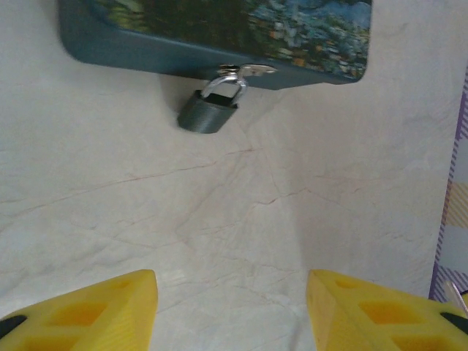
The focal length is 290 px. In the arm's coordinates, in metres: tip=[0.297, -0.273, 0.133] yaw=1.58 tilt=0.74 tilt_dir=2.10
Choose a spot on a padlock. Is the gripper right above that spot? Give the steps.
Padlock: at (208, 110)
Going straight down, the gripper lands at: (120, 217)
Gap right in the image: about 0.049 m
Gap up in the image: about 0.066 m
Image right, in the arm's axes = (cos(yaw), sin(yaw)) = (cos(1.58), sin(1.58)) = (-0.009, 1.000)
Image up, in the arm's axes = (-sin(yaw), cos(yaw)) = (-1.000, -0.009)
Move = gap right * image right + gap up * image up = 0.049 * (-0.009, 1.000) + 0.066 * (-1.000, -0.009) = (-0.066, 0.048) m
New position = tip + move = (0.297, -0.273) + (-0.066, 0.048) = (0.231, -0.225) m
Distance to move = sqrt((-0.066)^2 + 0.048^2) = 0.082 m
Lined up (within 0.02 m)? 0.082 >= 0.02, so no
